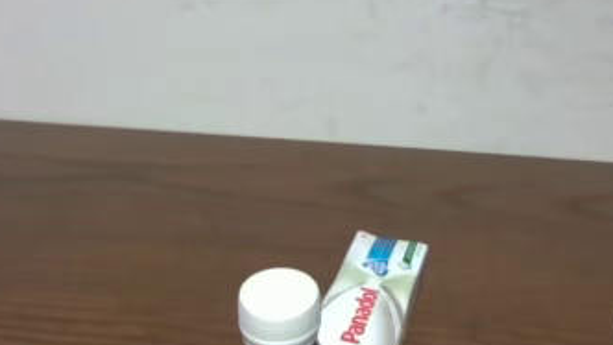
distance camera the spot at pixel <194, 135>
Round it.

The spot at pixel <194, 135> sits about 26 inches away.

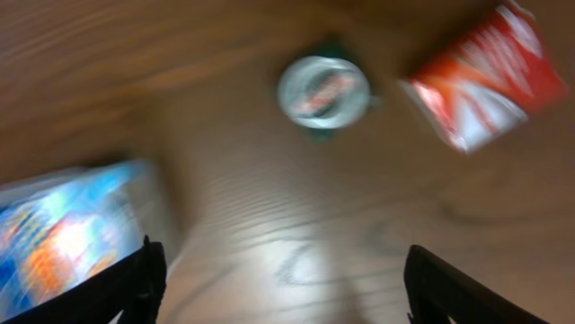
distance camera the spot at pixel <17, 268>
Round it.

The spot at pixel <17, 268> sits about 11 inches away.

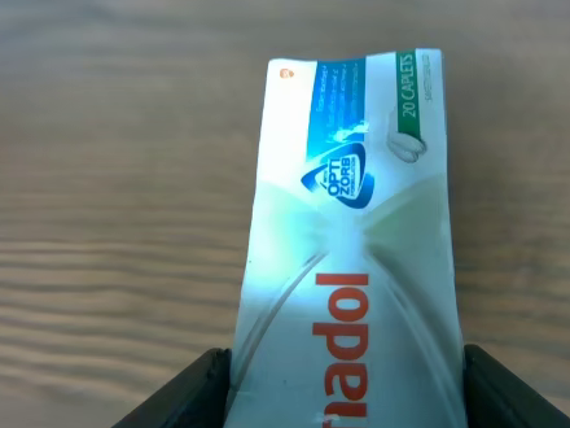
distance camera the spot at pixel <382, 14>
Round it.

The spot at pixel <382, 14> sits about 10 inches away.

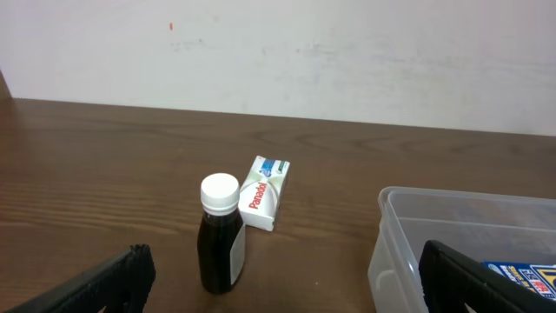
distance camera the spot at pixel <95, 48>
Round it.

The spot at pixel <95, 48> sits about 22 inches away.

